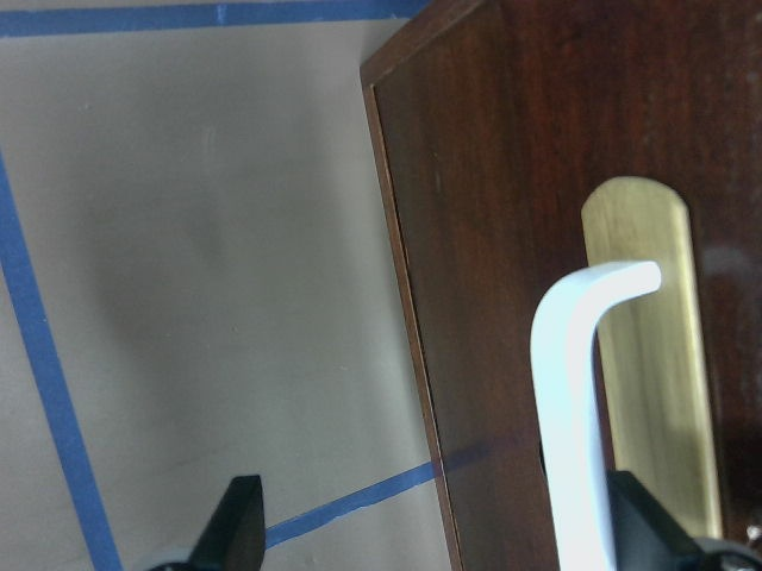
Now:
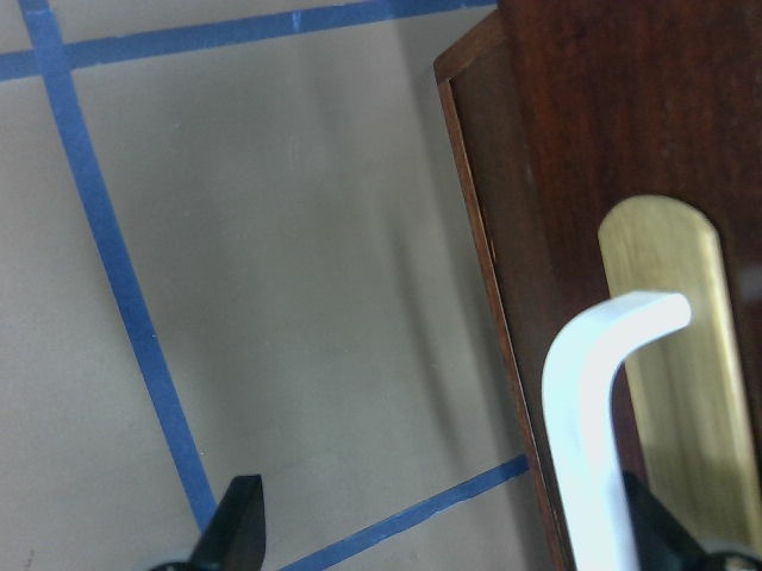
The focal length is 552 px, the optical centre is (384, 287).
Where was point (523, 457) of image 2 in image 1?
[428, 465]
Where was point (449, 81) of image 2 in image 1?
[372, 87]
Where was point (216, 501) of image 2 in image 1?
[101, 495]
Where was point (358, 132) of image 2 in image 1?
[279, 130]
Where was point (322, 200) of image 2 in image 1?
[236, 194]
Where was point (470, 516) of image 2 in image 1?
[371, 523]
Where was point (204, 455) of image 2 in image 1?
[91, 446]
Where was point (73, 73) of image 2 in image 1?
out of view
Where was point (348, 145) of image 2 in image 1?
[267, 142]
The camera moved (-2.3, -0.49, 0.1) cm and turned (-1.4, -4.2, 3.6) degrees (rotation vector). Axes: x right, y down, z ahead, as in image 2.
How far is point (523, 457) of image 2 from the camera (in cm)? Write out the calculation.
Same point in image 1: (428, 465)
Lens distortion: small
With the camera's turn undone = (428, 465) rotated by (1.4, 4.2, -3.6) degrees = (479, 447)
Parallax in x = 479 − 523 = -44 px
Pixels from centre = 479 − 384 = 95 px
Depth = (focal length × move right − pixels from centre × move ahead) ÷ parallax = (552 × (-2.3) − 95 × 0.1) ÷ (-44) = (-1269.6 − 9.5) ÷ (-44) = -1279.1 ÷ (-44) = 29.1 cm
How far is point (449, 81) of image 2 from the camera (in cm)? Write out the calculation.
Same point in image 1: (372, 87)
Lens distortion: small
With the camera's turn undone = (372, 87) rotated by (1.4, 4.2, -3.6) degrees = (399, 71)
Parallax in x = 399 − 449 = -50 px
Pixels from centre = 399 − 384 = 15 px
Depth = (focal length × move right − pixels from centre × move ahead) ÷ parallax = (552 × (-2.3) − 15 × 0.1) ÷ (-50) = (-1269.6 − 1.5) ÷ (-50) = -1271.1 ÷ (-50) = 25.4 cm
